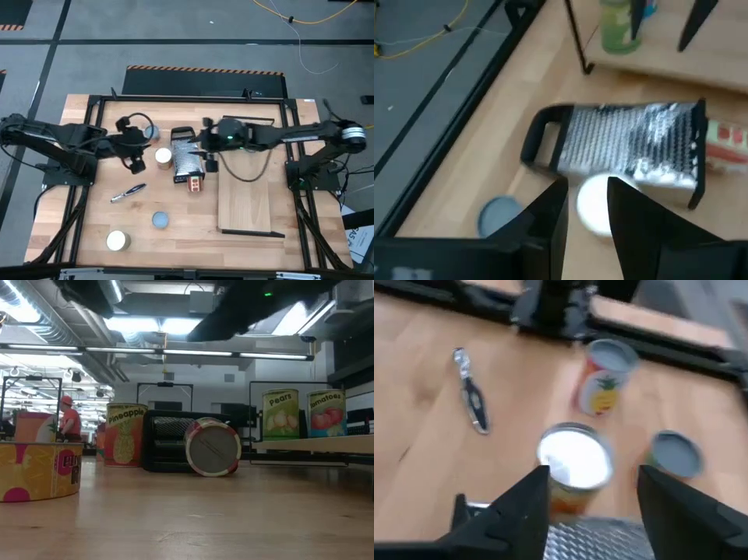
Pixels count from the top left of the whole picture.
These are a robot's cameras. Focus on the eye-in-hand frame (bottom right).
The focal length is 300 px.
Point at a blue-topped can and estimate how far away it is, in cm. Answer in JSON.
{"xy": [676, 454], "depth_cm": 33.9}
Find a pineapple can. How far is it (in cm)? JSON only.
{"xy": [602, 377], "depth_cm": 36.8}
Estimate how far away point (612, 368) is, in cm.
36.8
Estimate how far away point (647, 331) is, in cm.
57.1
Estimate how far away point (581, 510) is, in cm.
26.4
